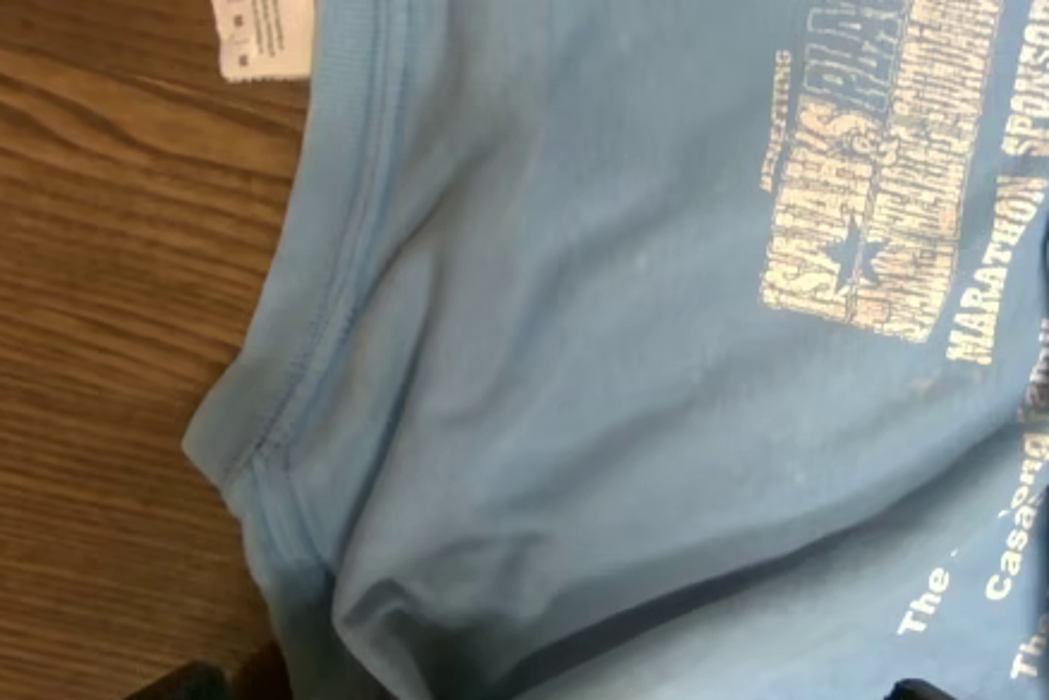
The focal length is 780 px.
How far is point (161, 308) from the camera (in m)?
0.188
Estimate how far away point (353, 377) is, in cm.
19.4
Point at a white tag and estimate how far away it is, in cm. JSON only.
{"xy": [267, 49], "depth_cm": 17.9}
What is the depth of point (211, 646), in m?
0.204
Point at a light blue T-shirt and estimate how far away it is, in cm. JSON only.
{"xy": [767, 396], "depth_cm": 20.8}
